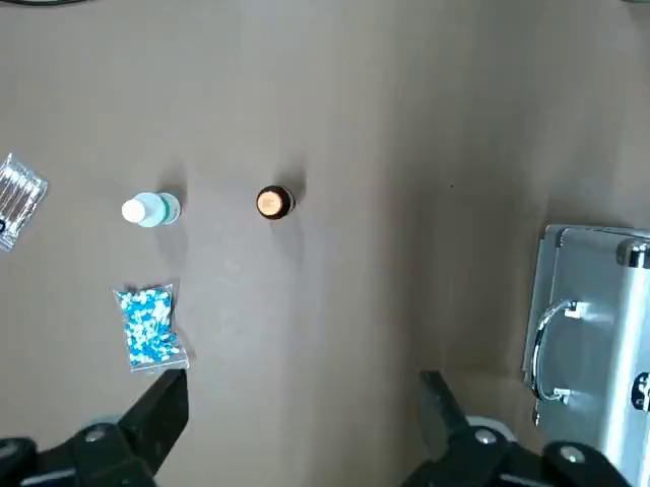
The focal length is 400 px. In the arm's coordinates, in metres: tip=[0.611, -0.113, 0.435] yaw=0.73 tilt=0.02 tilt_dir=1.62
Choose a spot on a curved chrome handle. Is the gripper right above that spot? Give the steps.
Curved chrome handle: at (567, 304)
Going straight down, the gripper lands at: (321, 251)
Error right in the picture ≈ 0.256 m
Error up in the picture ≈ -0.035 m
Picture right, in the arm's axes = (cos(yaw), sin(yaw)) = (cos(0.73), sin(0.73)) = (0.745, 0.667)
Picture up, in the arm's axes = (-sin(yaw), cos(yaw)) = (-0.667, 0.745)
Move = error right · picture right + error up · picture up = 0.256 · (0.745, 0.667) + (-0.035) · (-0.667, 0.745) = (0.214, 0.145) m
New position = tip + move = (0.611, -0.113) + (0.214, 0.145) = (0.825, 0.032) m
Length of the move = √(0.214² + 0.145²) = 0.258 m
Lined up (within 0.02 m)? 0.258 ≥ 0.02, so no
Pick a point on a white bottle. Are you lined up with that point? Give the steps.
White bottle: at (149, 210)
Going straight down, the gripper lands at: (321, 251)
Error right in the picture ≈ -0.217 m
Error up in the picture ≈ 0.064 m
Picture right, in the arm's axes = (cos(yaw), sin(yaw)) = (cos(0.73), sin(0.73)) = (0.745, 0.667)
Picture up, in the arm's axes = (-sin(yaw), cos(yaw)) = (-0.667, 0.745)
Move = error right · picture right + error up · picture up = -0.217 · (0.745, 0.667) + 0.064 · (-0.667, 0.745) = (-0.204, -0.097) m
New position = tip + move = (0.611, -0.113) + (-0.204, -0.097) = (0.407, -0.210) m
Length of the move = √((-0.204)² + (-0.097)²) = 0.226 m
Lined up (within 0.02 m)? 0.226 ≥ 0.02, so no
